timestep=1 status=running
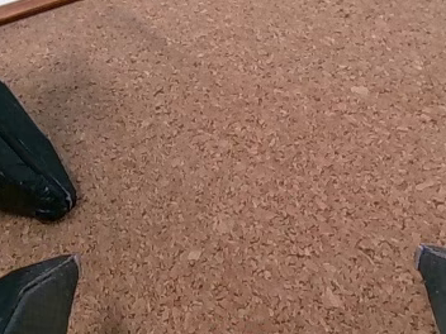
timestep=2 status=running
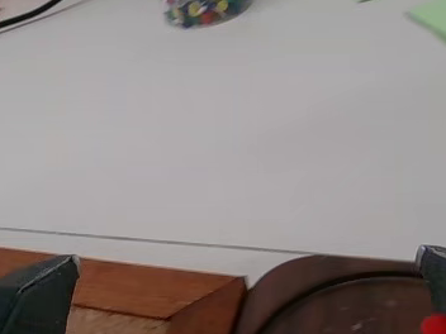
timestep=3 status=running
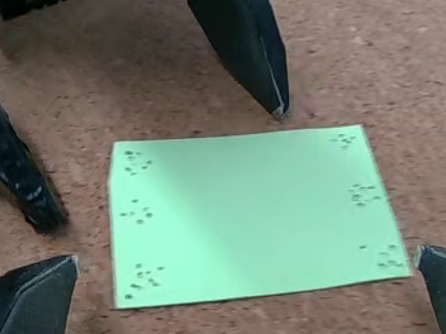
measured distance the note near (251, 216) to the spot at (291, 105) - 4 cm
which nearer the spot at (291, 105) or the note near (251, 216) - the note near (251, 216)
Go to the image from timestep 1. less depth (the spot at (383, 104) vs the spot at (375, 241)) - the spot at (375, 241)
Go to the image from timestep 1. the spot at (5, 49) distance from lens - 22 cm
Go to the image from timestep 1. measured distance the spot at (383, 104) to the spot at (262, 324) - 9 cm
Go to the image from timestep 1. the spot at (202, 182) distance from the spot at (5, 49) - 13 cm
